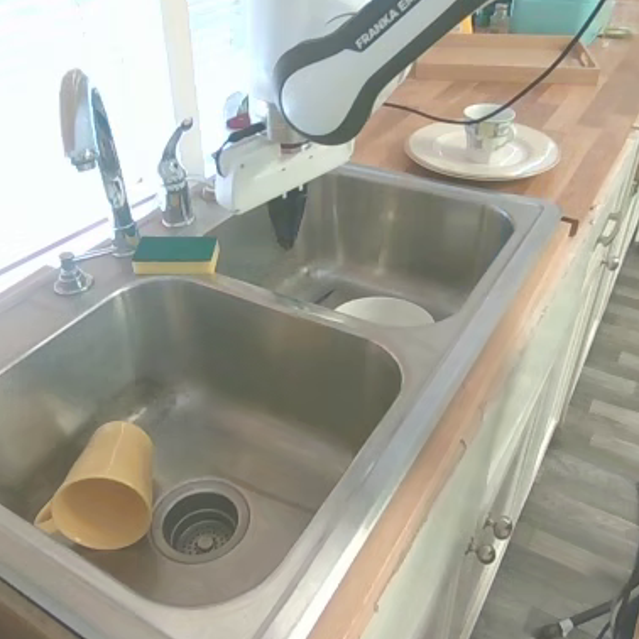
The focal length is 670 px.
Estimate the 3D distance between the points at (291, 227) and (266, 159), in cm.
13.0
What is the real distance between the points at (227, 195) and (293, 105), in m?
0.177
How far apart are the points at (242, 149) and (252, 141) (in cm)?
1.9
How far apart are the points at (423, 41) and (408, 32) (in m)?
0.014
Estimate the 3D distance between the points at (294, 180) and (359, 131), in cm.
20.5
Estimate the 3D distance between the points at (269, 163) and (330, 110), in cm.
18.5
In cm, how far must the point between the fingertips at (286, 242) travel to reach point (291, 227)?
3.1
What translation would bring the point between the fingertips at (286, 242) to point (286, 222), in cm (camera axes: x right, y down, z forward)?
0.1, -2.4, -3.9
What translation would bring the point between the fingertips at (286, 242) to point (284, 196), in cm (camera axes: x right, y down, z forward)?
-0.1, -5.3, -6.6
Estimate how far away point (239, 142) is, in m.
0.746
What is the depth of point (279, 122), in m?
0.738
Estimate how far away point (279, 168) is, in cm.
78.9
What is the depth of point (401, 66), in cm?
57.1
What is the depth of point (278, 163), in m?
0.787
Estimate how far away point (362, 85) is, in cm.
58.8
